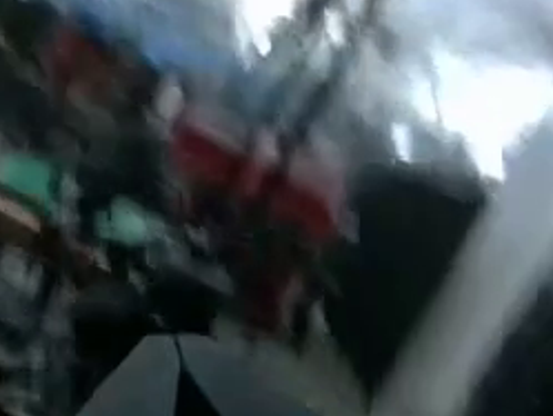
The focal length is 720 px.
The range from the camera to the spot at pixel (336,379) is 407.1 centimeters.
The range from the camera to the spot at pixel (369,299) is 393.0 centimeters.
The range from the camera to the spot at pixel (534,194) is 366.7 centimeters.
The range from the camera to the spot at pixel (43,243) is 161.2 centimeters.
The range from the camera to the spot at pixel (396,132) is 379.4 centimeters.
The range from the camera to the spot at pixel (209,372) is 8.9 centimeters.
